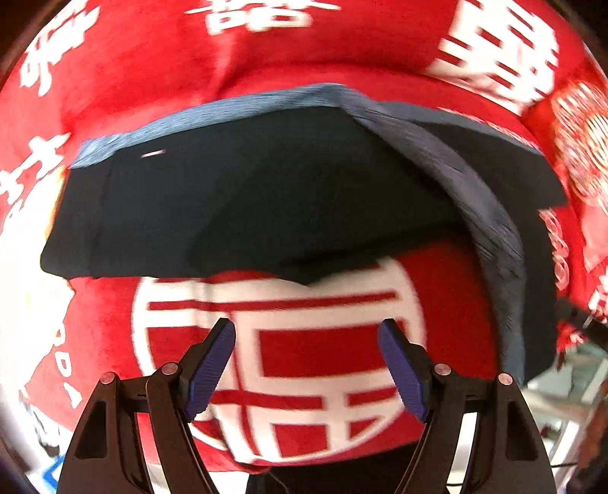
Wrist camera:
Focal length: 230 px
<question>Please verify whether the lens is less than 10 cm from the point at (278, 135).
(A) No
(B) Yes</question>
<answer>(A)</answer>
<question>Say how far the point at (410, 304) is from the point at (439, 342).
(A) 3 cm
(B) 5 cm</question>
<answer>(B)</answer>
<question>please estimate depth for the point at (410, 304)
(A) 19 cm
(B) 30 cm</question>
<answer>(A)</answer>
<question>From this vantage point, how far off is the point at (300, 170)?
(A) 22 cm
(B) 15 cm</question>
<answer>(A)</answer>
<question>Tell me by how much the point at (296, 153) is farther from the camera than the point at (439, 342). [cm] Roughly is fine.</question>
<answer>3 cm</answer>
